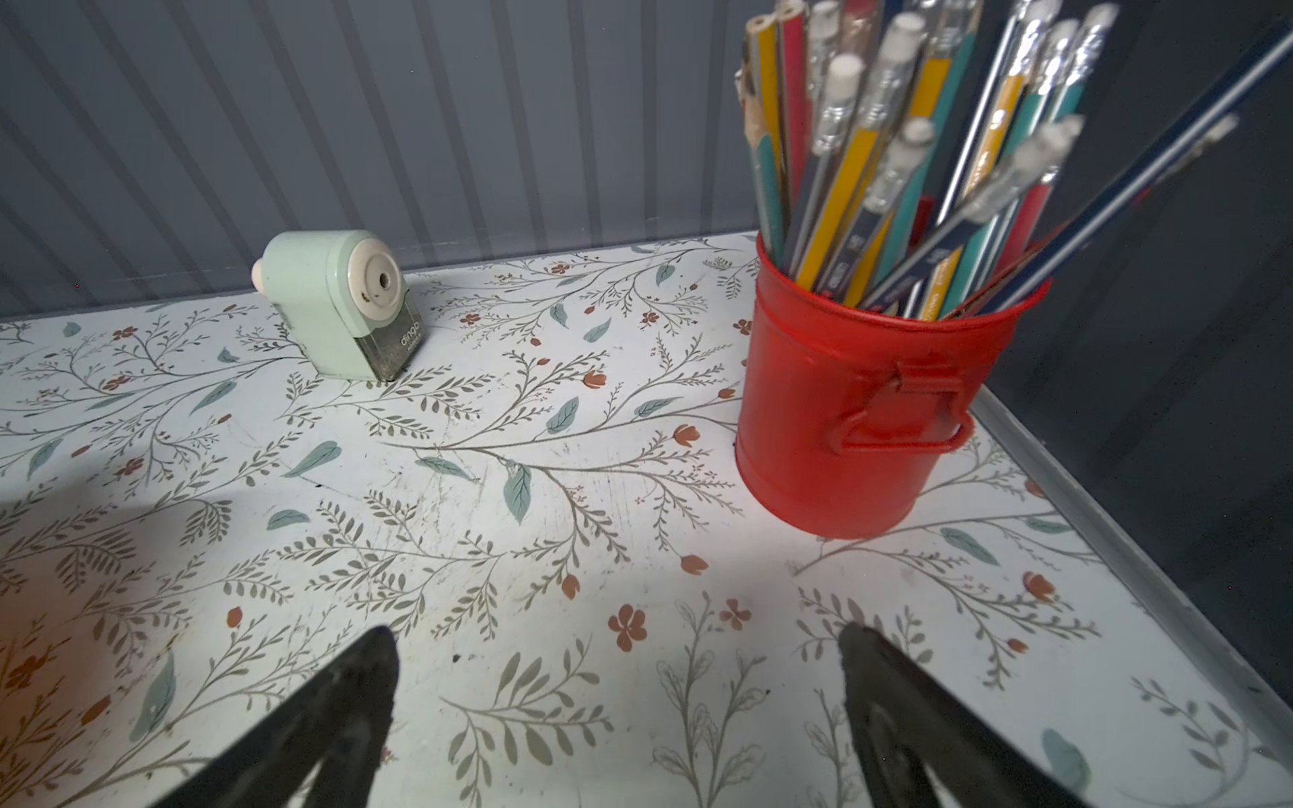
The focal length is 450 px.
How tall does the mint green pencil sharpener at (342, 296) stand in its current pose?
I'd say 8.7cm.

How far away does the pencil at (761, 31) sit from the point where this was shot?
The camera is 12.4cm from the pencil at (761, 31).

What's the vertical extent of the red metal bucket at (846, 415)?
I'd say 11.1cm.

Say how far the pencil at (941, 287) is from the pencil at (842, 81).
Estimated: 8.9cm.

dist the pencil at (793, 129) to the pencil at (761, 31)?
Around 2.6cm, point to point.

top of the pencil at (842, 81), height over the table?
Its top is 17.6cm up.

